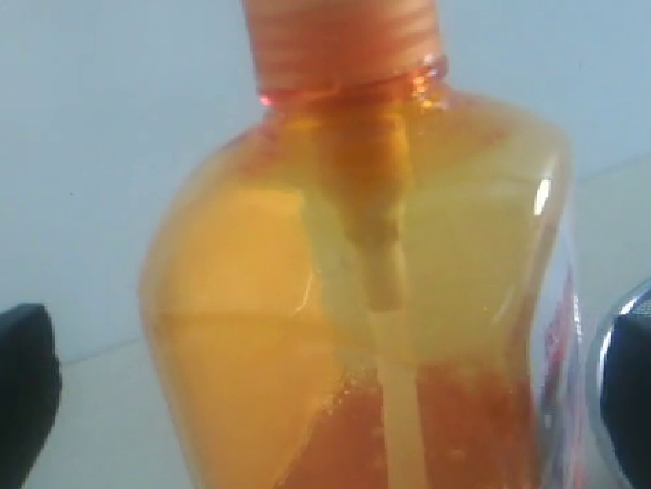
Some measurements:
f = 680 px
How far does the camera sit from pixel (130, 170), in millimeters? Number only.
427

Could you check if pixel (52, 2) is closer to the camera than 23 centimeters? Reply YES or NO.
NO

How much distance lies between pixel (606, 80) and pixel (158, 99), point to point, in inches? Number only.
13.3

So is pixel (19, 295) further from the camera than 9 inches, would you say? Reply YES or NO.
YES

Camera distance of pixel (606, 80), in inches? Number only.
20.3

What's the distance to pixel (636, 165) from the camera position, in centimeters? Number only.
56.1

